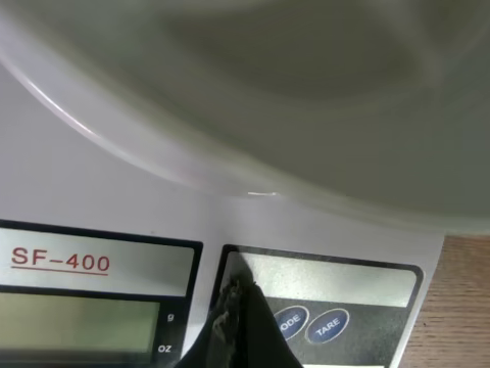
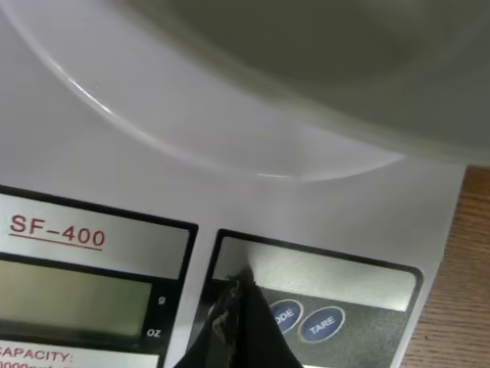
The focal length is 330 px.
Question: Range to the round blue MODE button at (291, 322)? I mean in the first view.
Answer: 10 cm.

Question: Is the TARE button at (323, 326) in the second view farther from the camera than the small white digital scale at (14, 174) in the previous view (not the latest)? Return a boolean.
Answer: True

